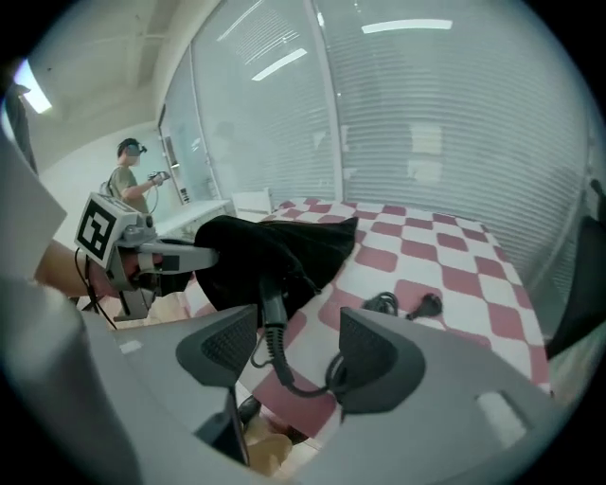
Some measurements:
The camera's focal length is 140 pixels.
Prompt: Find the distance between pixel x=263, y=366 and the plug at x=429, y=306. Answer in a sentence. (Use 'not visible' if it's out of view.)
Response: The Euclidean distance from pixel x=263, y=366 to the plug at x=429, y=306 measures 9.2 inches.

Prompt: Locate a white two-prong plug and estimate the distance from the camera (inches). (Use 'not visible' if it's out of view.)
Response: not visible

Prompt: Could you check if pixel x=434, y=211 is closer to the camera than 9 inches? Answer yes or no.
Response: no

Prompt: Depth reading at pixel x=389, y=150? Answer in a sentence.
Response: The camera is separated from pixel x=389, y=150 by 14.9 inches.

